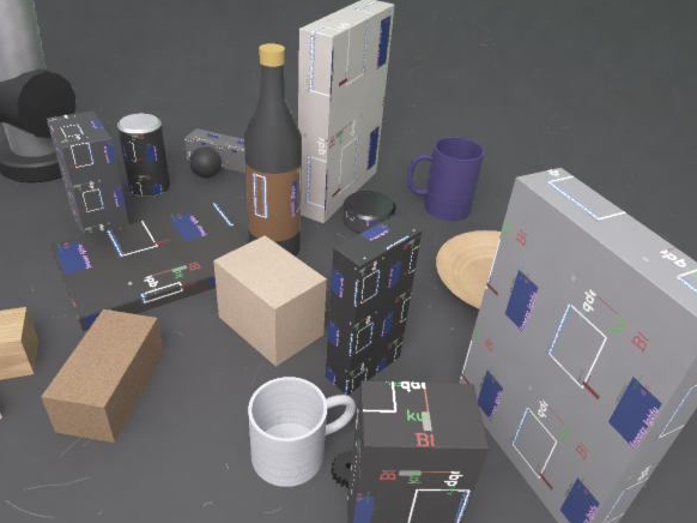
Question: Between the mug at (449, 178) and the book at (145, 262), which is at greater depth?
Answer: mug

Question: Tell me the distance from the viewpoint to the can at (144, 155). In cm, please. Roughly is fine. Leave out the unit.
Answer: 93

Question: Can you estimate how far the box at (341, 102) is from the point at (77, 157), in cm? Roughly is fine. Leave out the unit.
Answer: 37

